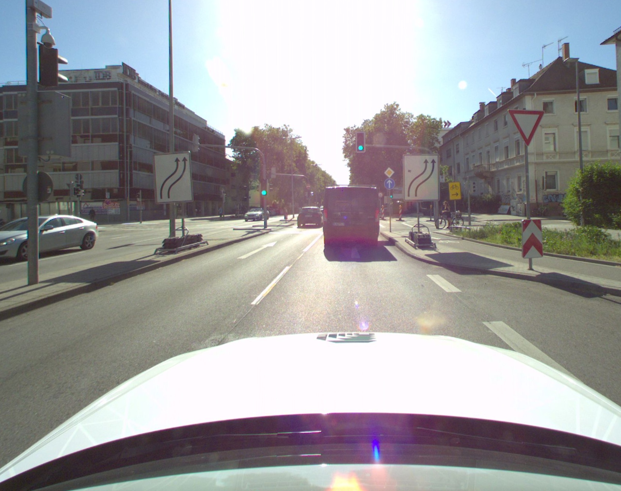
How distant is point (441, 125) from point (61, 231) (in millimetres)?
60943

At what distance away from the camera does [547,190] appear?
2982 centimetres

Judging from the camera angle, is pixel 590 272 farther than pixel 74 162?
No

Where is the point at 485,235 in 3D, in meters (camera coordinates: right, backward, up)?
(7.24, -14.04, 0.41)

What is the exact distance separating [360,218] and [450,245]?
3.34 m

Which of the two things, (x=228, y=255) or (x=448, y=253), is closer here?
(x=448, y=253)

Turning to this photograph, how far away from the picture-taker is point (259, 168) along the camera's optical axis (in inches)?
2745

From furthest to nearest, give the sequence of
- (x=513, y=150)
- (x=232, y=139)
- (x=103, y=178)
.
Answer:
(x=232, y=139)
(x=103, y=178)
(x=513, y=150)

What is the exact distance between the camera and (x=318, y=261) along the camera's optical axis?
31.1 feet

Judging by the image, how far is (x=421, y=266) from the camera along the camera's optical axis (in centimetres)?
832

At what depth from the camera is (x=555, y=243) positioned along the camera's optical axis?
9.72 metres

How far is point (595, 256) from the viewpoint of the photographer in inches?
331

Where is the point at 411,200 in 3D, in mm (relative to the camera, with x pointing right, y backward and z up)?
(3561, -11958, 1560)

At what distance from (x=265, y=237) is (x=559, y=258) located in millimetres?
11918

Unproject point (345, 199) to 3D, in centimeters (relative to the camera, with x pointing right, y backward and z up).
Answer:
(127, -1213, 159)

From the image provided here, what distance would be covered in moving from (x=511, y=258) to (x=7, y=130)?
5727cm

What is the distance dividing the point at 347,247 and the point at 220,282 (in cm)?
621

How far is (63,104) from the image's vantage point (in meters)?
7.16

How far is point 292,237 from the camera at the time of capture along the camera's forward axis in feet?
56.4

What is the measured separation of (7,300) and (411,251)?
348 inches

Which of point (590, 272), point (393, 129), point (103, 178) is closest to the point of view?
point (590, 272)

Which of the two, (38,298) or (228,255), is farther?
(228,255)

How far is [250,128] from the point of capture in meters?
74.0
